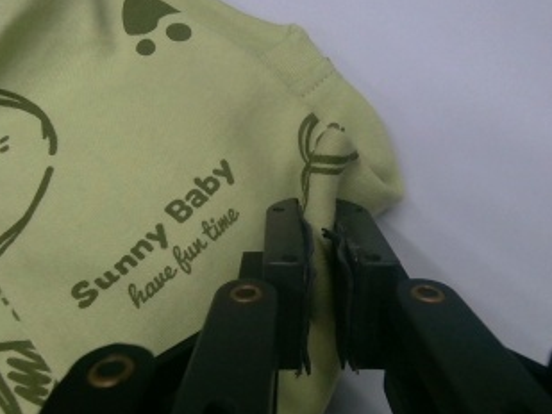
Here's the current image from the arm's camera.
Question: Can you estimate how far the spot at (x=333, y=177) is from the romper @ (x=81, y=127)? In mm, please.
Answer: 63 mm.

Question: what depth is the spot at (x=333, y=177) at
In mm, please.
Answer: 93 mm.

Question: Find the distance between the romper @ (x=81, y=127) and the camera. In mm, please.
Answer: 95 mm.

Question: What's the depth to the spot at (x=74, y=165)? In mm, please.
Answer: 92 mm.

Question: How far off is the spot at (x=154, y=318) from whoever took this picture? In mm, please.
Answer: 84 mm.

